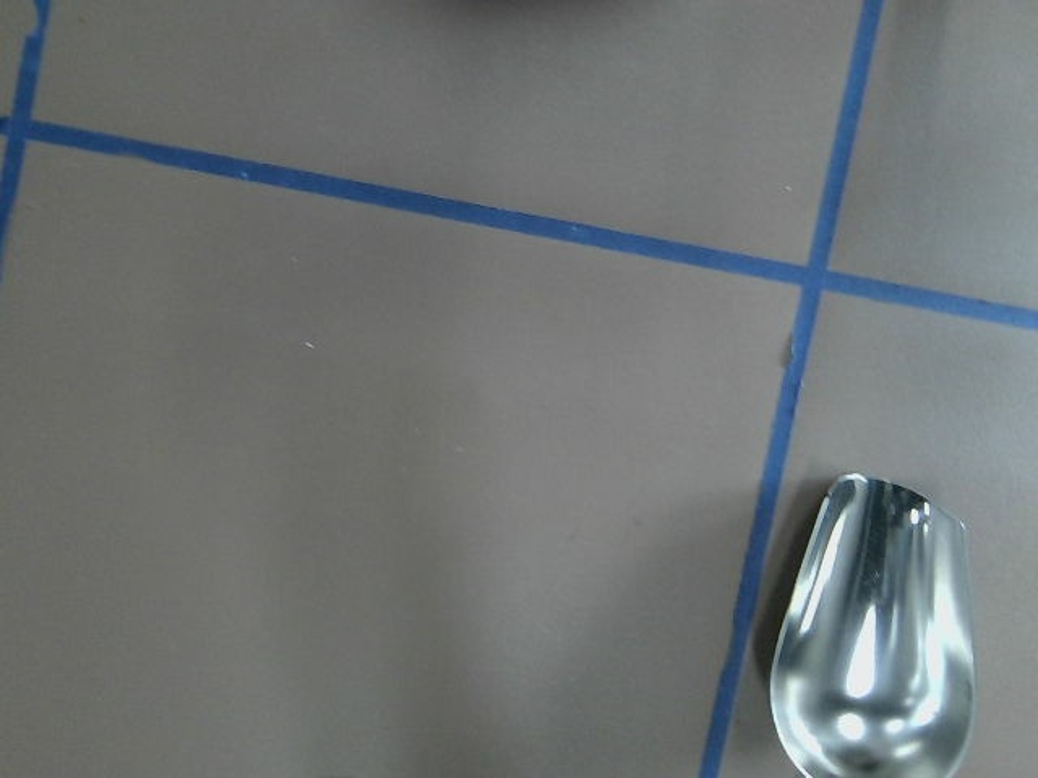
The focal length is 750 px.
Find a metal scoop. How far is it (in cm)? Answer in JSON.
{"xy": [876, 642], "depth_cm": 36.2}
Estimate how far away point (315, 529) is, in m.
0.376
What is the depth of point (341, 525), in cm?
37.6
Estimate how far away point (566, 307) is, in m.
0.373
